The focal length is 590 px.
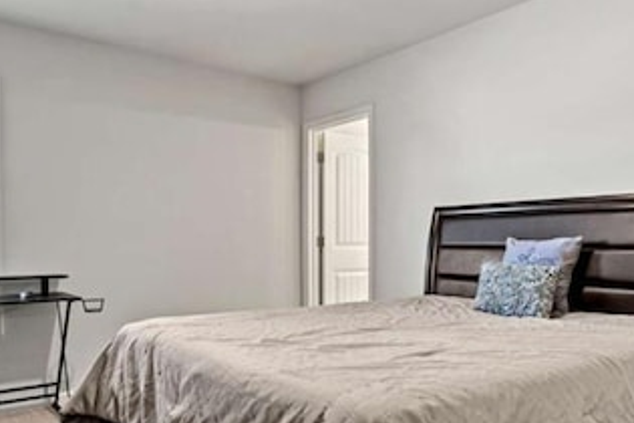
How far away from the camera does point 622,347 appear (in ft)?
6.65

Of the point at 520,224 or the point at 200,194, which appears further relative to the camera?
the point at 200,194

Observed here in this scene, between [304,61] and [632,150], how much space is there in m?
2.56

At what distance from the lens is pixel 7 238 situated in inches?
150

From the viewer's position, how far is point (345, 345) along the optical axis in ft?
6.57

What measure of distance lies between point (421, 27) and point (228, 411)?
3170 mm

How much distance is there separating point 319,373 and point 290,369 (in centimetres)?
9

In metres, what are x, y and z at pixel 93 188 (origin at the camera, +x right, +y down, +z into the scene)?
(-1.60, -0.15, 4.19)

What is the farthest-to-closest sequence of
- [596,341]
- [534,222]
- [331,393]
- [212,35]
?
[212,35]
[534,222]
[596,341]
[331,393]

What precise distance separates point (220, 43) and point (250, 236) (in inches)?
63.0

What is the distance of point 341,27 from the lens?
4.05m

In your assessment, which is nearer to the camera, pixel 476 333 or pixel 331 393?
pixel 331 393

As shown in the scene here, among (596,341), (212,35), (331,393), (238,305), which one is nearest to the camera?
(331,393)

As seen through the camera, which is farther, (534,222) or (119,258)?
(119,258)

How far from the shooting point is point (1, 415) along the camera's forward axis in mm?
3596

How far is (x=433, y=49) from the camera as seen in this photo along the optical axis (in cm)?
422

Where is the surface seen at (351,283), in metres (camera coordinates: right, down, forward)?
(0.32, 0.68, 5.45)

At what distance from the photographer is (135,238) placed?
4383mm

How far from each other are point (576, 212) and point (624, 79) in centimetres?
72

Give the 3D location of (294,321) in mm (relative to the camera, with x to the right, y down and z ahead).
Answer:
(-97, 476, 2473)

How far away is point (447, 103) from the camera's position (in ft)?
13.4

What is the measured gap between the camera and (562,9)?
3451 millimetres

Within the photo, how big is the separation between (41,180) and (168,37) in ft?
4.32
